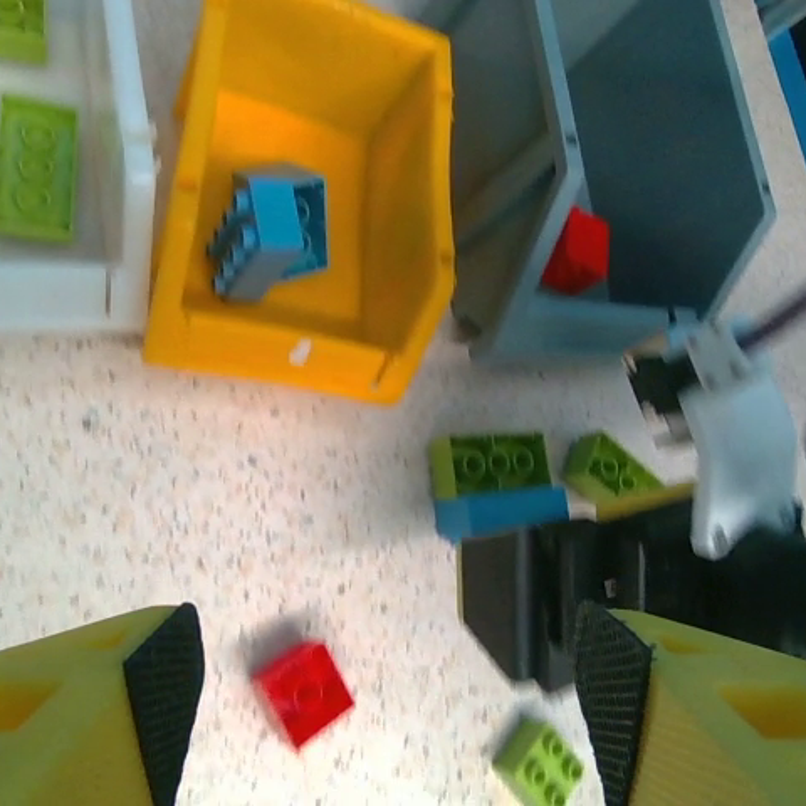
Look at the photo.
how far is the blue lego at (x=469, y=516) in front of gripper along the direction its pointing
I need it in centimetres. about 19.1 cm
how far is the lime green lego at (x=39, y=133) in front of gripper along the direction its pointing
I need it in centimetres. about 23.6 cm
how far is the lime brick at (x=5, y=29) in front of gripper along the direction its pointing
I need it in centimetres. about 25.0 cm
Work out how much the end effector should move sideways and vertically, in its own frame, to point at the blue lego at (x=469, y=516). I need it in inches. 1.5 in right; 4.8 in down
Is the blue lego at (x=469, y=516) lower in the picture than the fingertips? no
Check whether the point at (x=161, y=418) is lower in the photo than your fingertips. no
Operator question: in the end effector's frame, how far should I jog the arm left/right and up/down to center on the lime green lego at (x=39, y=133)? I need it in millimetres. 155 mm left; 49 mm up
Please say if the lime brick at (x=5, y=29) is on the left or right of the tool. left
